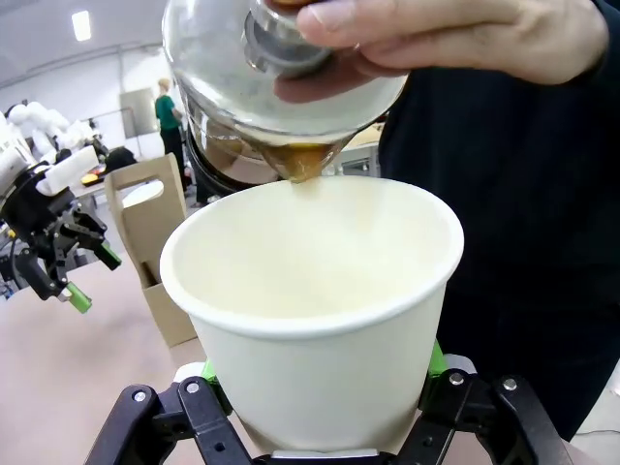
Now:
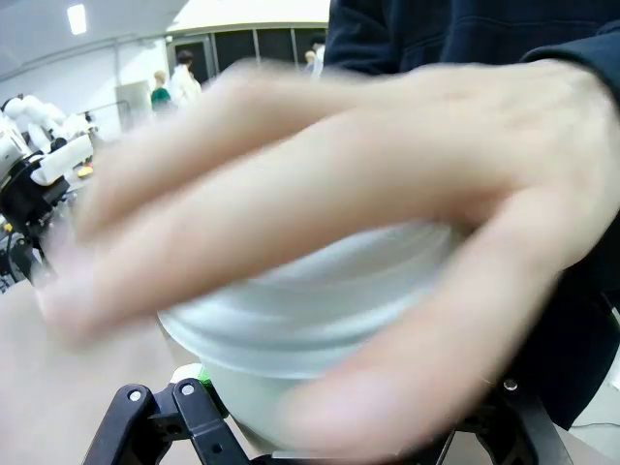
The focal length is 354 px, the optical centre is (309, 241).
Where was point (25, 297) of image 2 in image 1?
[28, 304]
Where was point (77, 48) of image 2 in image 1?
[82, 55]
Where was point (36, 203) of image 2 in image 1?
[41, 214]
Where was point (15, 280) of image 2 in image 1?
[19, 286]
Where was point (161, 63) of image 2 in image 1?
[165, 70]
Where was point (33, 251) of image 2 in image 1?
[38, 261]
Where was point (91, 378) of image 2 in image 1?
[94, 383]
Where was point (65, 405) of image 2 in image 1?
[68, 409]
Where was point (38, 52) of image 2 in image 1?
[42, 58]
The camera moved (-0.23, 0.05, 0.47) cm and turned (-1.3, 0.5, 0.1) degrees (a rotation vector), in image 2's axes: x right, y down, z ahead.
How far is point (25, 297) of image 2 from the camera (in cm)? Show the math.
Match in image 1: (28, 304)
Lens distortion: too large to triangulate
Estimated depth: about 55.0 cm
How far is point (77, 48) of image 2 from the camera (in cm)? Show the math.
Match in image 1: (82, 55)
Lens distortion: too large to triangulate
Estimated depth: about 444.7 cm
